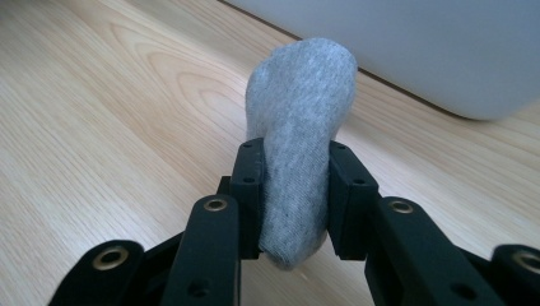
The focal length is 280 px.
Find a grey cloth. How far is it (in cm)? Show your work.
Pixel: (301, 84)
Endpoints: (267, 254), (311, 38)
Size in pixels = √((311 - 267)² + (254 - 38)²) = 220 px
True size ≈ 7.2 cm
Distance = focal length × true size / size in pixels = 280 × 7.2 / 220 = 9.2 cm
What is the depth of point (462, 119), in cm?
16.0
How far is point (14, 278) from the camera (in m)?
0.125
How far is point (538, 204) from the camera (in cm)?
13.7
